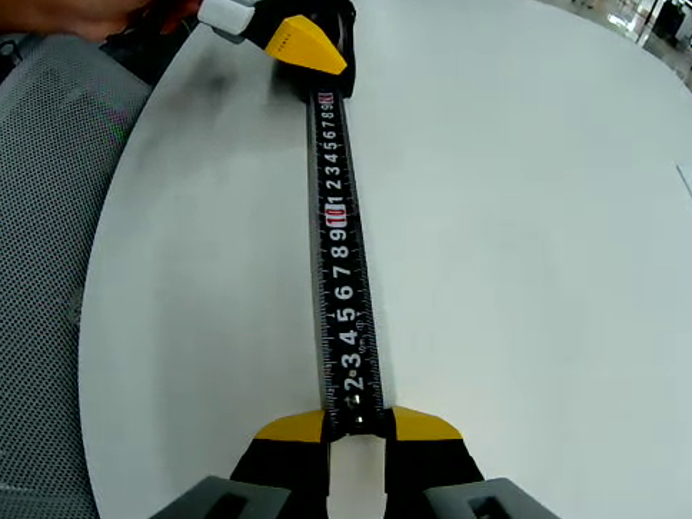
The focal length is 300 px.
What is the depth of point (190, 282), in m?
0.149
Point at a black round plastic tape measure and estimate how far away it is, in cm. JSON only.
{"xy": [353, 403], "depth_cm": 10.5}
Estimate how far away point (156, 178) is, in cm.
17.8
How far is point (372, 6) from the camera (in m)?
0.250
